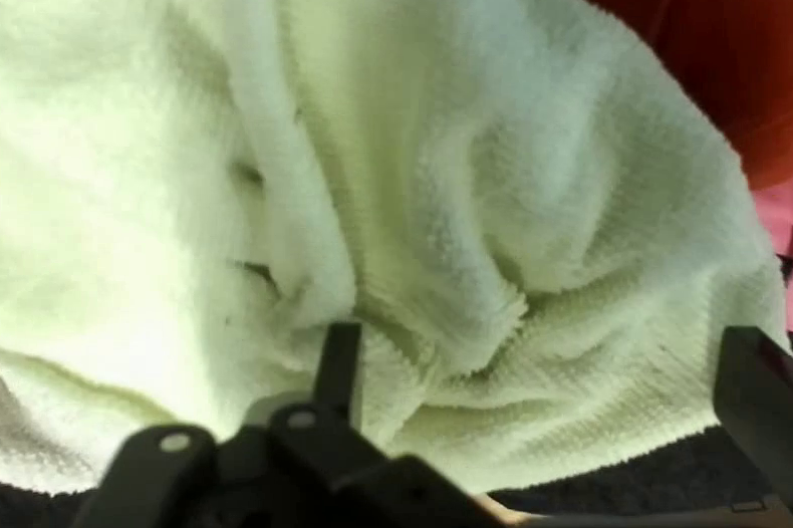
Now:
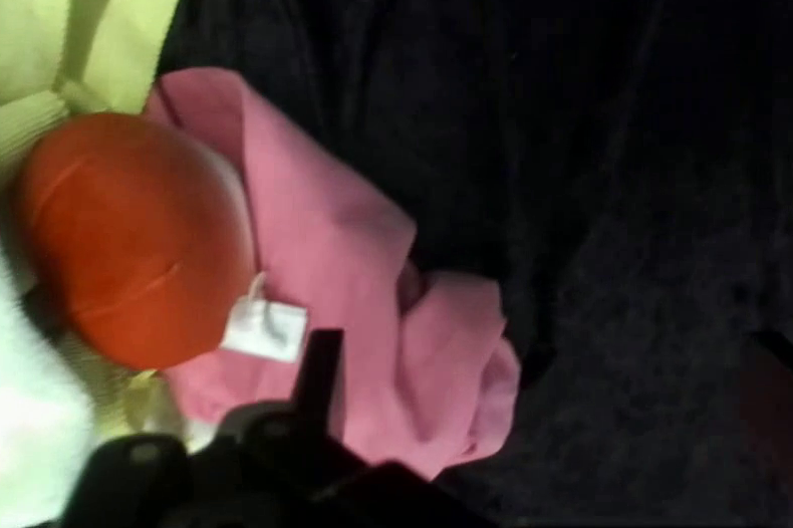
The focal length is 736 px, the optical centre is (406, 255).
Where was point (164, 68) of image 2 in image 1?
out of view
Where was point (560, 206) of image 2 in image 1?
out of view
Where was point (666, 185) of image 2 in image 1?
out of view
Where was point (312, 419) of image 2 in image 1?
on the gripper
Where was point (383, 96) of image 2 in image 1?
out of view
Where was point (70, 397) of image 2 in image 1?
[760, 238]
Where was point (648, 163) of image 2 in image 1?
out of view
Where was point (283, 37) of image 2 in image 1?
out of view
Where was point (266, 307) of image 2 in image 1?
out of view
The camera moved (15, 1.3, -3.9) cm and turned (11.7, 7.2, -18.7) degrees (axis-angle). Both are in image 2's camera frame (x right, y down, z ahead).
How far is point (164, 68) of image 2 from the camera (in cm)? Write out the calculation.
Match in image 1: out of view, so can't triangulate
Depth ~ 28.8 cm
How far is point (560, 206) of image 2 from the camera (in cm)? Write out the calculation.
Match in image 1: out of view, so can't triangulate
Depth ~ 30.6 cm
